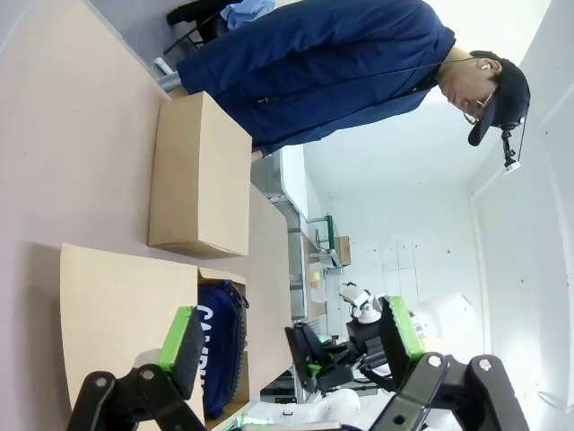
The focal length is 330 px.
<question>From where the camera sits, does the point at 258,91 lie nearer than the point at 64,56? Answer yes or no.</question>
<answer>No</answer>
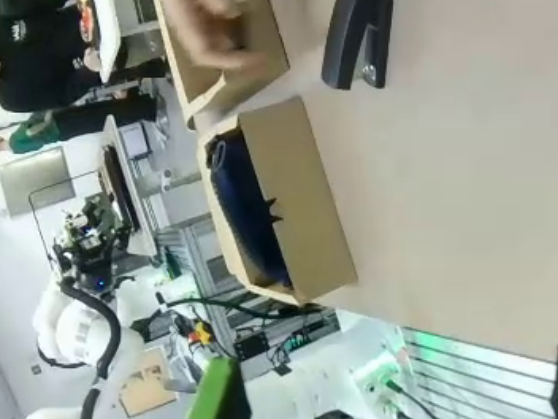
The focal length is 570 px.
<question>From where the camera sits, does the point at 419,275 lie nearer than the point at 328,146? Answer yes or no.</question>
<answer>Yes</answer>
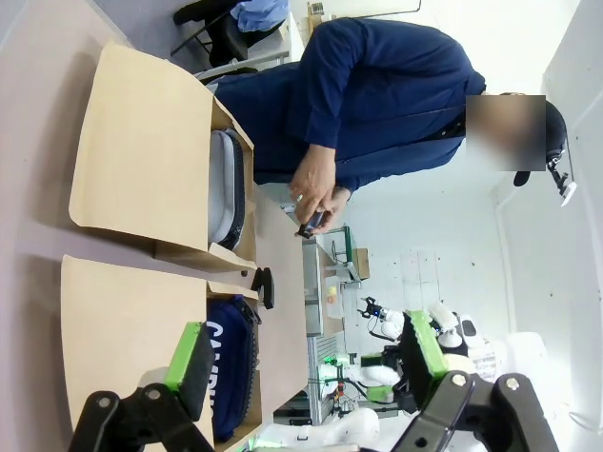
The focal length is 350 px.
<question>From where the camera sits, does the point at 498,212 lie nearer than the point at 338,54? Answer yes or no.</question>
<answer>No</answer>
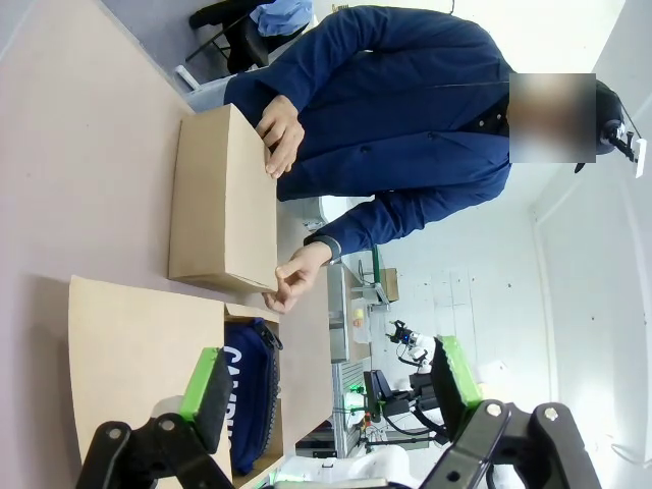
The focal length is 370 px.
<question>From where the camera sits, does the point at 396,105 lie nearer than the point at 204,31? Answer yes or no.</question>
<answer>Yes</answer>
